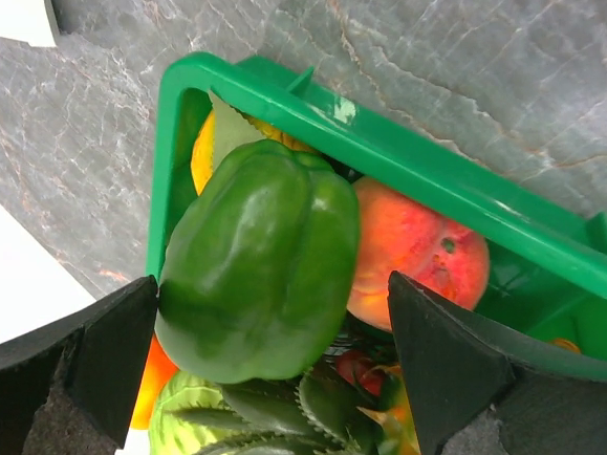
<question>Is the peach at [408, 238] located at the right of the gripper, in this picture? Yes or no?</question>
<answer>Yes.</answer>
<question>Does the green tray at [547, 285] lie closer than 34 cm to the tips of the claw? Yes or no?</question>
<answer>Yes.</answer>
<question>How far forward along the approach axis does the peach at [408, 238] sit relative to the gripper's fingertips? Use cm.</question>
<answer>2 cm.</answer>
